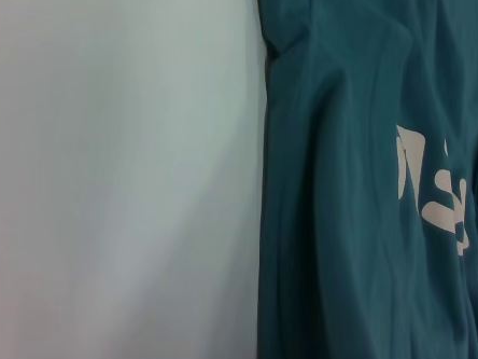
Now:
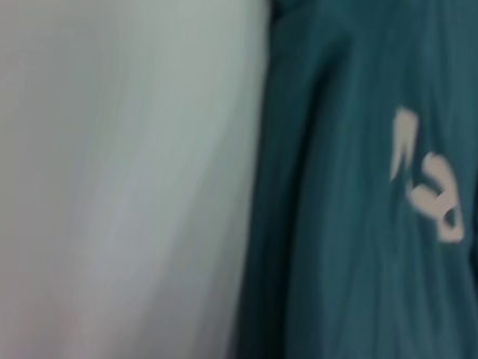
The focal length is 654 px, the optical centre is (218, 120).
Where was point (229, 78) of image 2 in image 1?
[232, 118]
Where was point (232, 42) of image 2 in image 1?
[232, 86]
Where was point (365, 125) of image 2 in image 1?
[368, 150]
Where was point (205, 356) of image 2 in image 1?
out of view
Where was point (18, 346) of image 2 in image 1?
out of view
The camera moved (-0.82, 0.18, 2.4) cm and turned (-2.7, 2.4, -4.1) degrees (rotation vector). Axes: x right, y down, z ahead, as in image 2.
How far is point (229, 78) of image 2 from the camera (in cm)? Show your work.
Same point in image 1: (232, 118)
Lens distortion: small
Corrected for the turn = (232, 118) rotated by (2.7, -2.4, 4.1) degrees = (206, 87)
Parallax in x = 206 - 229 = -23 px
Pixels from centre = 206 - 218 = -12 px
Depth = (focal length * move right - pixels from centre * move ahead) / parallax = (654 * (-0.82) - (-12) * 2.4) / (-23) = (-536.28 - (-28.8)) / (-23) = -507.48 / (-23) = 22.1 cm
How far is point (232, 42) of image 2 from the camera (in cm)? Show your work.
Same point in image 1: (232, 86)
Lens distortion: small
Corrected for the turn = (232, 86) rotated by (2.7, -2.4, 4.1) degrees = (208, 55)
Parallax in x = 208 - 232 = -24 px
Pixels from centre = 208 - 218 = -10 px
Depth = (focal length * move right - pixels from centre * move ahead) / parallax = (654 * (-0.82) - (-10) * 2.4) / (-24) = (-536.28 - (-24)) / (-24) = -512.28 / (-24) = 21.3 cm
